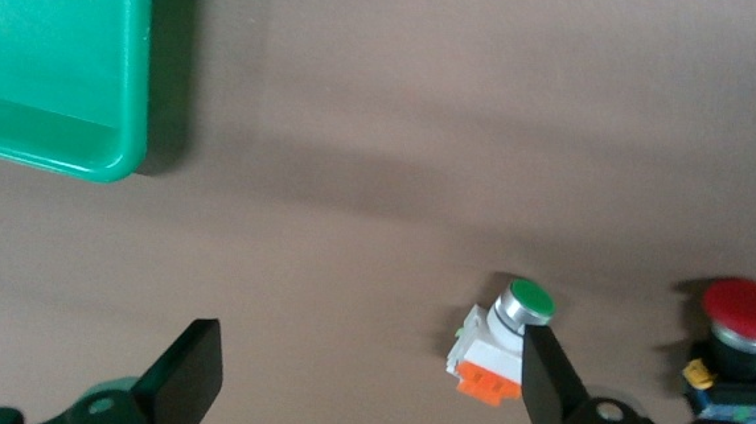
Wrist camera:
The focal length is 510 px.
**Question:** Must the jaws be moved left so they line up with the green tray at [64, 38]?
**Answer:** yes

**Question:** how far ahead of the gripper tips is the green tray along its axis
Give it in cm.
**Answer:** 10

